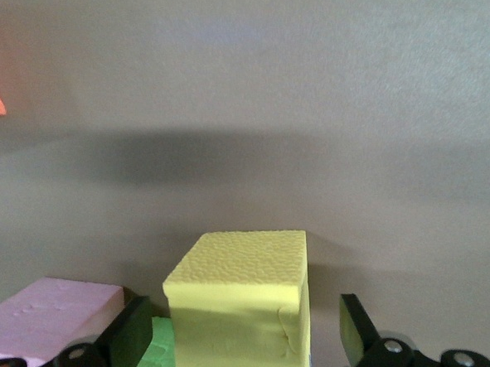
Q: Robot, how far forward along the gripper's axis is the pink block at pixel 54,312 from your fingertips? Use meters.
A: 0.020 m along the approach axis.
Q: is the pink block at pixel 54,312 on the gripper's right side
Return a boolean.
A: false
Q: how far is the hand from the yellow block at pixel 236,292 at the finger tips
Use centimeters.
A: approx 4.1 cm
